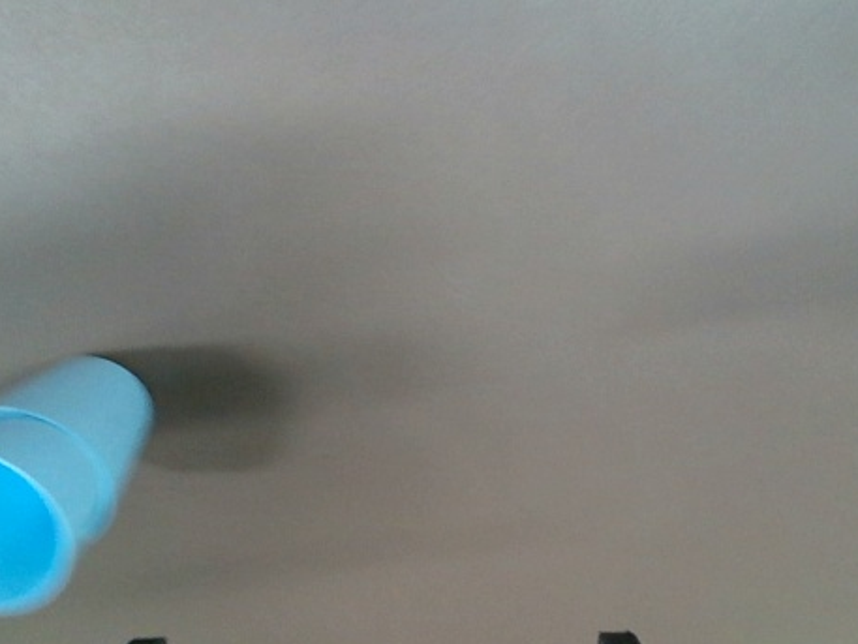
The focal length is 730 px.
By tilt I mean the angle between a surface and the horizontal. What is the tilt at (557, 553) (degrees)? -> 0
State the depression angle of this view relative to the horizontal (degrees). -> 68
